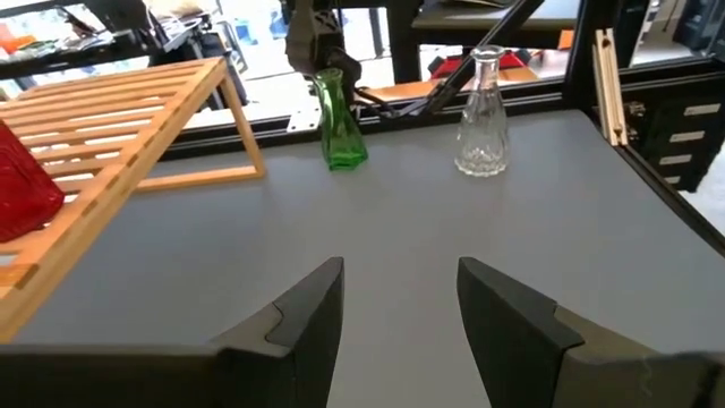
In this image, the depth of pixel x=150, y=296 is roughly 388 millimeters.
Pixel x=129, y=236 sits 472 millimeters from the camera.
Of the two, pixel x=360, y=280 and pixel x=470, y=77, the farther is pixel x=470, y=77.
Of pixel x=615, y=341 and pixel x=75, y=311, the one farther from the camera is pixel x=75, y=311.
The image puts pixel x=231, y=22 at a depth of 2658 millimeters.
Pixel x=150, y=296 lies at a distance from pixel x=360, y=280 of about 227 millimeters.
